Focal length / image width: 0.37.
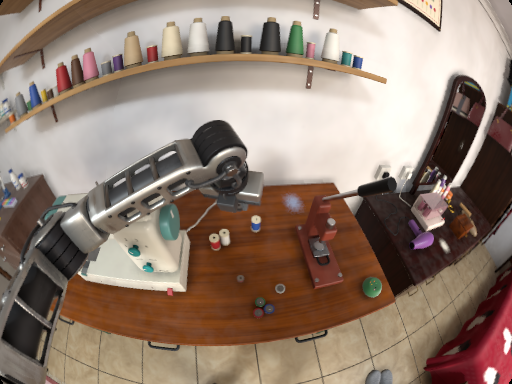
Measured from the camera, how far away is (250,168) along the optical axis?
0.80 m

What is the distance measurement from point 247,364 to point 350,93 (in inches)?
58.11

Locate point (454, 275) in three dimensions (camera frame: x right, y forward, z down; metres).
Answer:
(2.096, 1.082, 0.882)

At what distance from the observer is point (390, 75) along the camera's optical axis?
0.55m

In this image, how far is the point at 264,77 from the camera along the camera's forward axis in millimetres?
555

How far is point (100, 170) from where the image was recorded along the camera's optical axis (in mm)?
678

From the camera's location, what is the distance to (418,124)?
2.335 feet

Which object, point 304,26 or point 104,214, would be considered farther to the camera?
point 304,26

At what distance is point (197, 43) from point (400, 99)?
2.777ft

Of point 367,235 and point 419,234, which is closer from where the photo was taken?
point 419,234

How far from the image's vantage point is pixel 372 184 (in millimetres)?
307

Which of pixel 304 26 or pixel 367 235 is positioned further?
pixel 367 235

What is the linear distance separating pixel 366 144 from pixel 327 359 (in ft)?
4.17

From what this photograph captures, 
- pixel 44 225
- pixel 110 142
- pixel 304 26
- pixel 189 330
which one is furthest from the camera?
pixel 110 142

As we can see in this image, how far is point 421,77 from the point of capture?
53.8 centimetres

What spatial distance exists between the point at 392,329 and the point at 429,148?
4.206ft

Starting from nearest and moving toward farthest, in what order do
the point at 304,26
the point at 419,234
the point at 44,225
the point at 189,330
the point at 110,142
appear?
the point at 44,225
the point at 189,330
the point at 304,26
the point at 110,142
the point at 419,234

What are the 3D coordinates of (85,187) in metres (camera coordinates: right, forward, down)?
(-0.890, 0.717, -0.023)

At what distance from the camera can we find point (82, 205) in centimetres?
17.2

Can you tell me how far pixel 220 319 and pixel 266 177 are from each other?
0.59m

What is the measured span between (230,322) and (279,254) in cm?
26.5

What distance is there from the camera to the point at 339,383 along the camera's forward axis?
0.66 m

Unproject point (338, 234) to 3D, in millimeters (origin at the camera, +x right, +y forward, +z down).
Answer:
(307, 655, 158)
